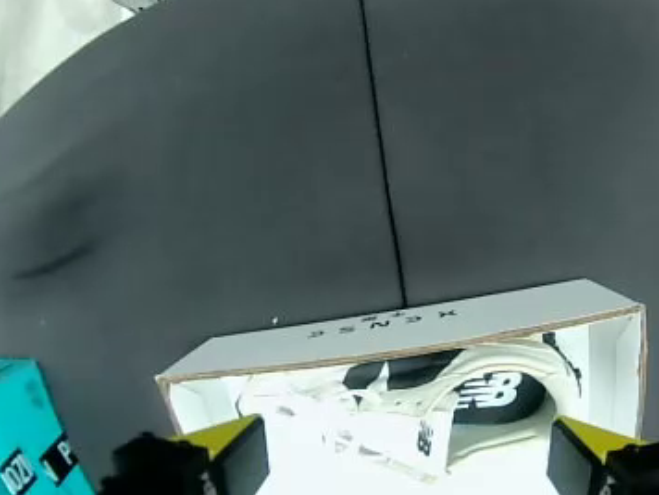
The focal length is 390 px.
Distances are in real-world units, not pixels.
Any idea how far pixel (363, 295) is from pixel (149, 314)? Answer: 246 mm
What's the distance from my viewpoint to pixel (221, 368)? Answer: 284 mm
Pixel (363, 295) is how far from the camera? Answer: 346 mm
how far behind pixel (408, 30), depth-wise, is pixel (149, 314)? Answer: 89 mm
